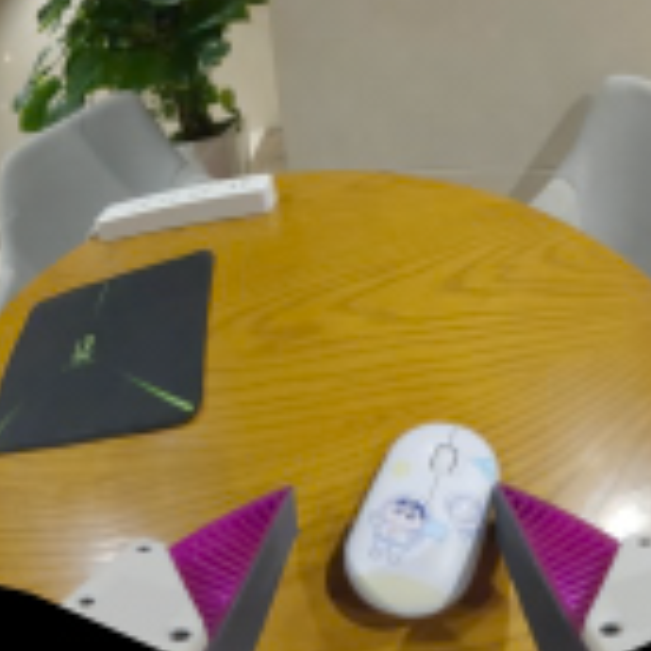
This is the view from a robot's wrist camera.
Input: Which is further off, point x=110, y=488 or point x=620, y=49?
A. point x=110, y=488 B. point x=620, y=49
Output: B. point x=620, y=49
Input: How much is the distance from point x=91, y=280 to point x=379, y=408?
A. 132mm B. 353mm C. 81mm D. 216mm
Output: B. 353mm
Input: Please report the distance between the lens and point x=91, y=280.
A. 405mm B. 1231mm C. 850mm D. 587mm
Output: A. 405mm
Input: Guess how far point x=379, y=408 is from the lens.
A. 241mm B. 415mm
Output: A. 241mm
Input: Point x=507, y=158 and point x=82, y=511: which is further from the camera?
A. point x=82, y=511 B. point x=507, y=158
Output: B. point x=507, y=158
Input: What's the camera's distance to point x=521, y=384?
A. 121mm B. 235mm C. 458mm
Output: B. 235mm
